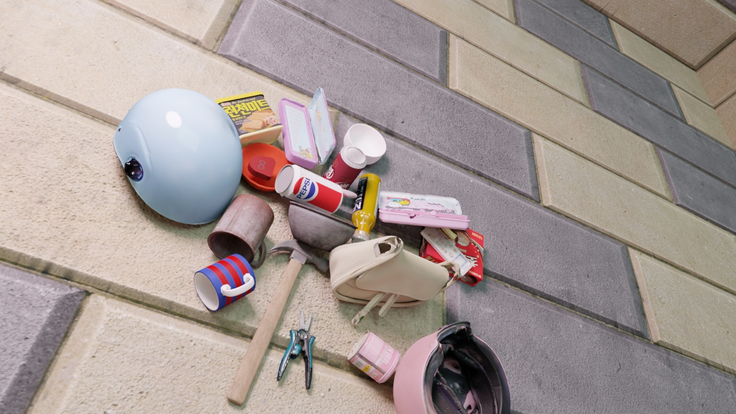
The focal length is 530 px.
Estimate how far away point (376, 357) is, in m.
0.938
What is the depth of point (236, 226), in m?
0.939
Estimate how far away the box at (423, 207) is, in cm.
121.1
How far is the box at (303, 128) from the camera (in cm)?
119.2
